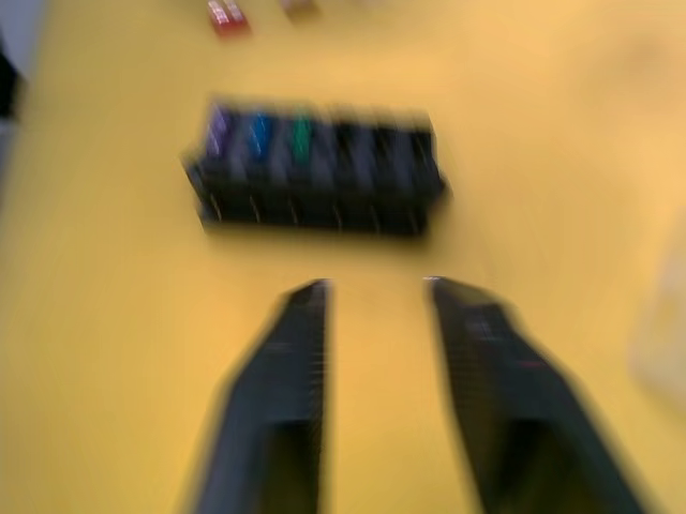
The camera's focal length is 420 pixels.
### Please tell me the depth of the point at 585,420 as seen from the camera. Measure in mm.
approx. 61 mm

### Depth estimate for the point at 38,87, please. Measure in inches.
approx. 8.3 in

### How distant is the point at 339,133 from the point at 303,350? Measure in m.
approx. 0.122 m

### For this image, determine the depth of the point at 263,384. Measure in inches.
approx. 2.5 in

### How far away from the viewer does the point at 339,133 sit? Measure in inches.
approx. 6.7 in

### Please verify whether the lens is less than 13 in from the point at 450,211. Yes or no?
yes

